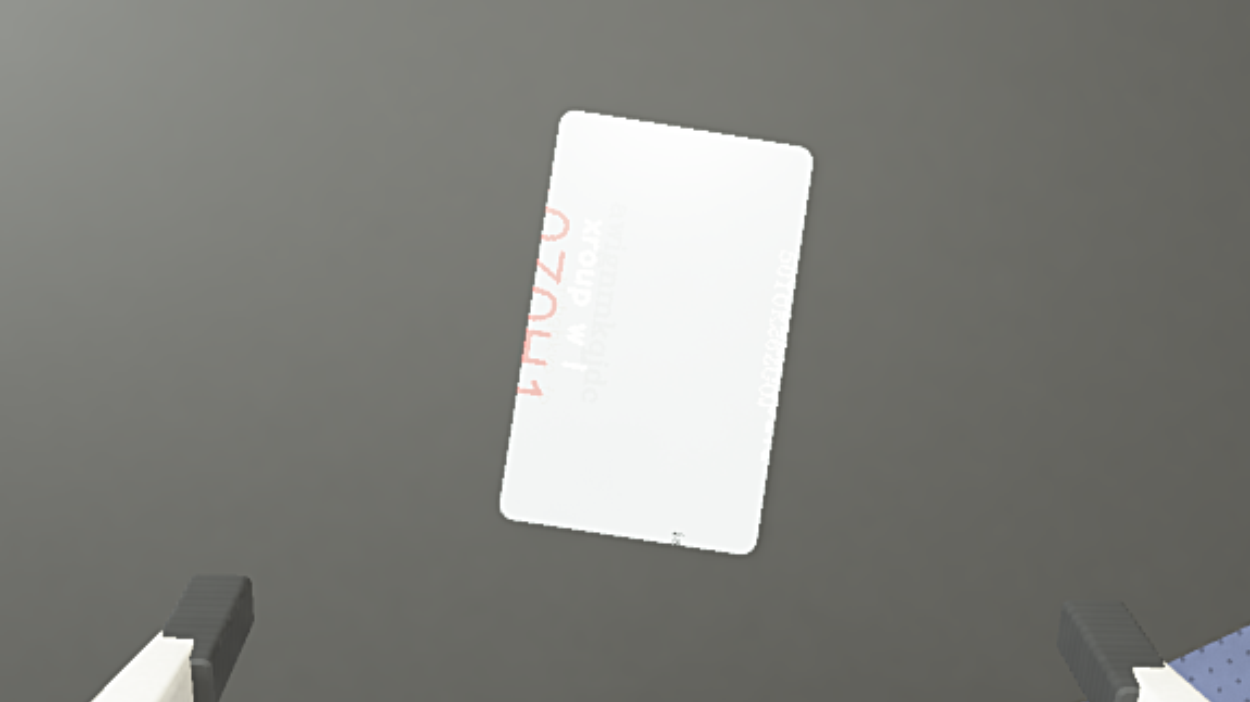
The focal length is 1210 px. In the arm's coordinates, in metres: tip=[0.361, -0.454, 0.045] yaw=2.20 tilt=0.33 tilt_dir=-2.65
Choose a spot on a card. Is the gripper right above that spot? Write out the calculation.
Card: at (657, 333)
Going straight down, the gripper lands at: (608, 478)
Error right in the image ≈ 0.009 m
Error up in the image ≈ 0.031 m
Image right, in the arm's axes = (cos(yaw), sin(yaw)) = (cos(2.20), sin(2.20)) = (-0.589, 0.808)
Image up, in the arm's axes = (-sin(yaw), cos(yaw)) = (-0.808, -0.589)
Move = error right × image right + error up × image up = 0.009 × (-0.589, 0.808) + 0.031 × (-0.808, -0.589) = (-0.030, -0.011) m
Target = tip + move = (0.361, -0.454) + (-0.030, -0.011) = (0.331, -0.465) m
Length of the move = √((-0.030)² + (-0.011)²) = 0.032 m
Lined up (within 0.02 m)? 0.032 ≥ 0.02, so no
